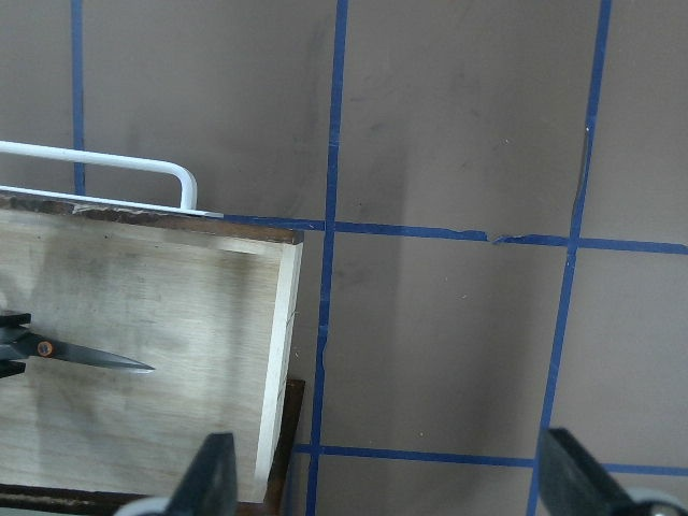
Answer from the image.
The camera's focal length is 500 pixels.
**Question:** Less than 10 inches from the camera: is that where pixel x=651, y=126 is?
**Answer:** no

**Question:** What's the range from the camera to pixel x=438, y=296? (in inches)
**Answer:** about 20 inches

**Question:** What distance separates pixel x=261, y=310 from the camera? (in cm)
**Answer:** about 38 centimeters

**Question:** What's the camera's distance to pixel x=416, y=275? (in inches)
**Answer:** about 19 inches

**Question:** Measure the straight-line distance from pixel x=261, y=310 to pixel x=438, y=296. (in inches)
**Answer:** about 8 inches

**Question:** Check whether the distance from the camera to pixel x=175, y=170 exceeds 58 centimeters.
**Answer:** no

